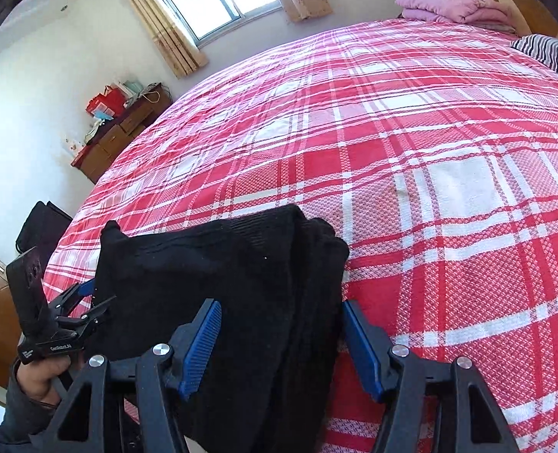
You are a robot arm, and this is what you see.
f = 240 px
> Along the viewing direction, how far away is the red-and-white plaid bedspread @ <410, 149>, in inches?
The red-and-white plaid bedspread @ <410, 149> sits about 6.1 in away.
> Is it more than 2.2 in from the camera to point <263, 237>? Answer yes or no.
Yes.
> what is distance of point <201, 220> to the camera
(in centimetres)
It's about 23.1 cm away.
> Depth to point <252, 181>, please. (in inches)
8.9 in from the camera.
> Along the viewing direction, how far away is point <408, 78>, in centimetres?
About 25.8 cm.
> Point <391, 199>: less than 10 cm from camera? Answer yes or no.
No.
